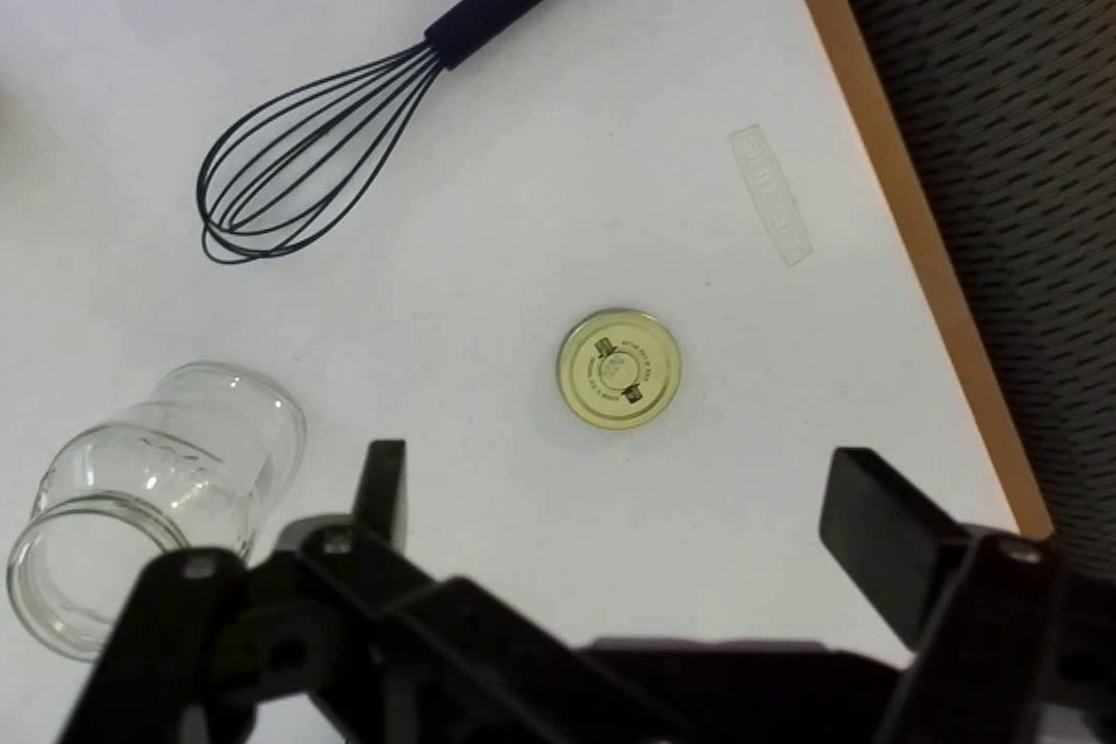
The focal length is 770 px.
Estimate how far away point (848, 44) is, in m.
0.426
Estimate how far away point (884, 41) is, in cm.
46.0
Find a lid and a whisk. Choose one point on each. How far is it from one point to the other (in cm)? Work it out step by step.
Lid: pixel (621, 351), depth: about 41.6 cm
Whisk: pixel (293, 164), depth: about 39.4 cm
Gap across the image: about 19.5 cm
Depth gap = 41.6 - 39.4 = 2.2 cm
Straight-line distance = sqrt(gap across the image^2 + depth gap^2) = sqrt(19.5^2 + 2.2^2) = 19.6 cm
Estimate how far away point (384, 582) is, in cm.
10.5
